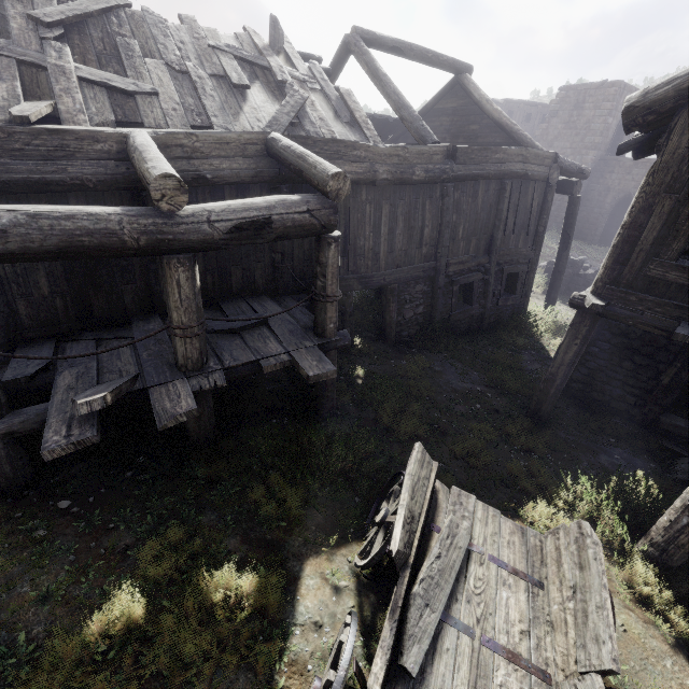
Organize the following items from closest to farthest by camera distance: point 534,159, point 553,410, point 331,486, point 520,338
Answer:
point 331,486 < point 553,410 < point 534,159 < point 520,338

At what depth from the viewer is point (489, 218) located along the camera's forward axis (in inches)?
412

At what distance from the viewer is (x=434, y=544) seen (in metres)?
3.64

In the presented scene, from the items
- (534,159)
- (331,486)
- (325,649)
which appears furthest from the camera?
(534,159)

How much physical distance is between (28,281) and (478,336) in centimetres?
1159

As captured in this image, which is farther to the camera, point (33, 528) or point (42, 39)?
point (42, 39)

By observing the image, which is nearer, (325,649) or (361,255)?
(325,649)

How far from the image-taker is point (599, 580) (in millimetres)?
3166

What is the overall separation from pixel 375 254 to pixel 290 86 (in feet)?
14.2

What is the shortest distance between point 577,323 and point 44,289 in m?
9.61

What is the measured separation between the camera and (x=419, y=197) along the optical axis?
8820 mm

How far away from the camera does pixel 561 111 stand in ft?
87.9

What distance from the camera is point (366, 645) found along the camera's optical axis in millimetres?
3430

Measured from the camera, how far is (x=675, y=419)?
26.3ft

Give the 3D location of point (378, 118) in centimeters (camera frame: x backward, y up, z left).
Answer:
(-1481, 970, -146)

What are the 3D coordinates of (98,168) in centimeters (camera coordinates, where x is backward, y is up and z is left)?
(-529, 270, 378)

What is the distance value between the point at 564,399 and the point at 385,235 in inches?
250

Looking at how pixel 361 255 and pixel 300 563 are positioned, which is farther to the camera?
pixel 361 255

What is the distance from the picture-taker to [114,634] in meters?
3.08

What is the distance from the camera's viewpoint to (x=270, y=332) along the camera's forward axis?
623 cm

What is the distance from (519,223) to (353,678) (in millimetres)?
12166

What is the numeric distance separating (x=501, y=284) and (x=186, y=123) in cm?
1037

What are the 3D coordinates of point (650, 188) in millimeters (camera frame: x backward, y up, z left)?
(-5598, 2528, -4977)
